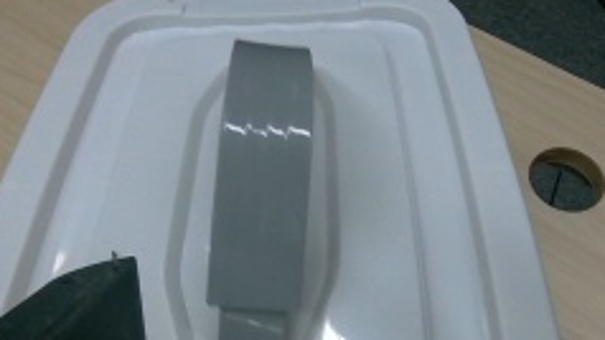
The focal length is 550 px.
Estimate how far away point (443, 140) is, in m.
0.218
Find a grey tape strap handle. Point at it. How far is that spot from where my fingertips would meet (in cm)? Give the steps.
Where the fingertips would meet: at (406, 270), depth ~ 11.2 cm
Grey tape strap handle: at (268, 115), depth ~ 15.9 cm
Ahead = object depth - fingertip depth = 15.9 - 11.2 = 4.7 cm
Right of the fingertips ~ -3.6 cm
Down from the fingertips ~ -4.2 cm
Total distance = sqrt(ahead**2 + right**2 + down**2) = sqrt(4.7**2 + (-3.6)**2 + (-4.2)**2) = 7.3 cm
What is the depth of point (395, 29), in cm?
24.9
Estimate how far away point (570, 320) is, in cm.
31.7
